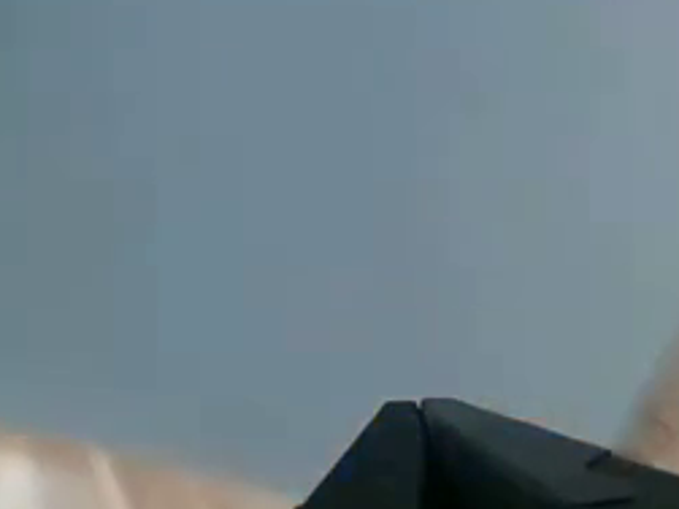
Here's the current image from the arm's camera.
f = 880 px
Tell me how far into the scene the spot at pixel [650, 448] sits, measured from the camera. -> Its depth is about 9.4 in.
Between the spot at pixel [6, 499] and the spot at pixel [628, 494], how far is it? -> 18.8 in
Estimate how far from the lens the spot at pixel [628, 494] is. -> Maybe 2.7 in.
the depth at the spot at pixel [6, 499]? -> About 19.0 in.
